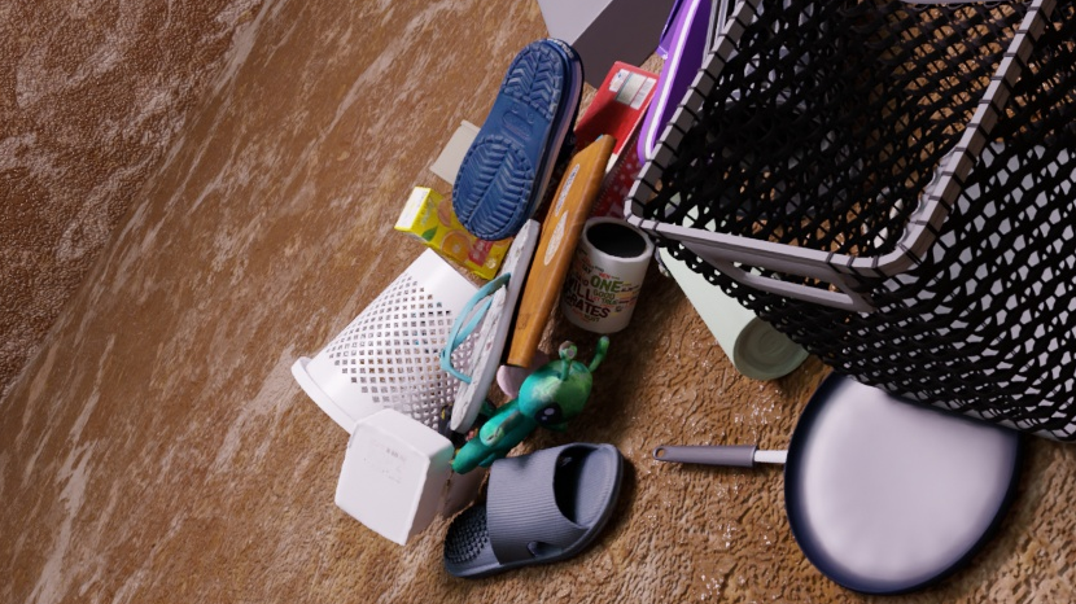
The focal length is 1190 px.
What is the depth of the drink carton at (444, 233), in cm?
143.2
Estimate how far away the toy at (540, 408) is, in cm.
115.2
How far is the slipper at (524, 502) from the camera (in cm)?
114.4
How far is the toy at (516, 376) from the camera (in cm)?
125.3
